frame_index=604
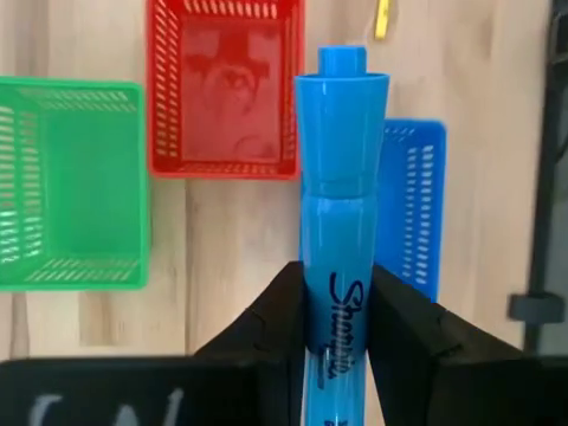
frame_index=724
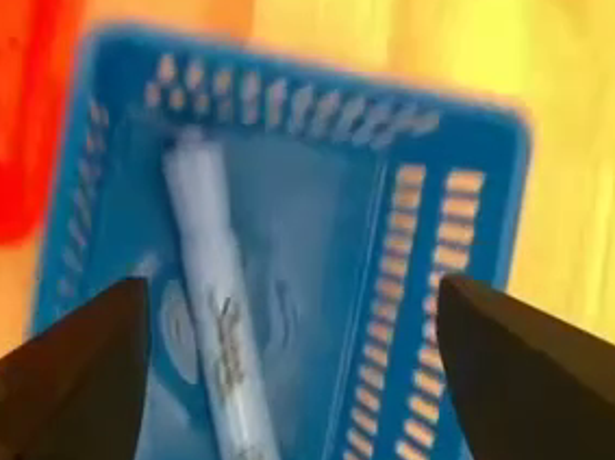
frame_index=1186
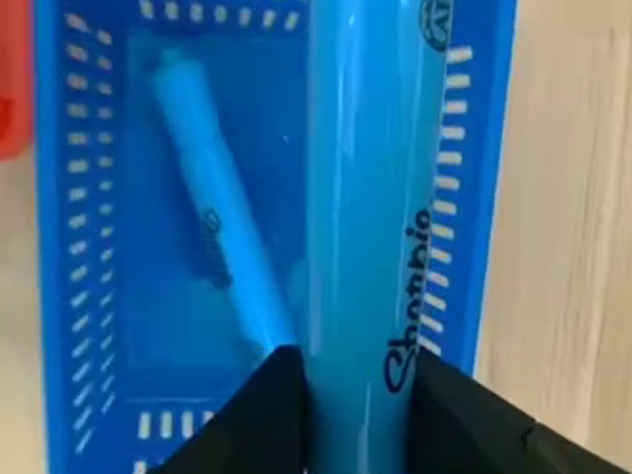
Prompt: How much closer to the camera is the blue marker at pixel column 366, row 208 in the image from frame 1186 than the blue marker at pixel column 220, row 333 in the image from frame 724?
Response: 13.0 cm

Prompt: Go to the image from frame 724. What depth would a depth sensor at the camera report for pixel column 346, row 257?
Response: 22.8 cm

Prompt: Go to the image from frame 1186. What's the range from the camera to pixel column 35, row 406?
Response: 20.5 cm

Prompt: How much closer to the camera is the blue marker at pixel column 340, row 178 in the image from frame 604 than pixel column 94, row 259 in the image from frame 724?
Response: 12.9 cm

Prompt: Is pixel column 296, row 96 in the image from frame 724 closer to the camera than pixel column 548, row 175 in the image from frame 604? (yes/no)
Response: yes

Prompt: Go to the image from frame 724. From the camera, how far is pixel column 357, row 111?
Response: 18.6 cm

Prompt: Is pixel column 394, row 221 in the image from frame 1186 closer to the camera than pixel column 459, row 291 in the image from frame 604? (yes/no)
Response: yes

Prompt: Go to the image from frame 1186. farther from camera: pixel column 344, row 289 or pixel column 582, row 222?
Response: pixel column 582, row 222

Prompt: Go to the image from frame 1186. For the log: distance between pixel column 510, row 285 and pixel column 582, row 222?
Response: 3.6 cm

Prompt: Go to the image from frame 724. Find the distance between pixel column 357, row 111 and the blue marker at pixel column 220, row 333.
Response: 7.6 cm

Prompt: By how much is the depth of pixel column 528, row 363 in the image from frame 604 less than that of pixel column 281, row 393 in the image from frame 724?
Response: 18.9 cm

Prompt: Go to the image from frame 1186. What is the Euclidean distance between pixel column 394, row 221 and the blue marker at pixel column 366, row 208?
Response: 0.4 cm

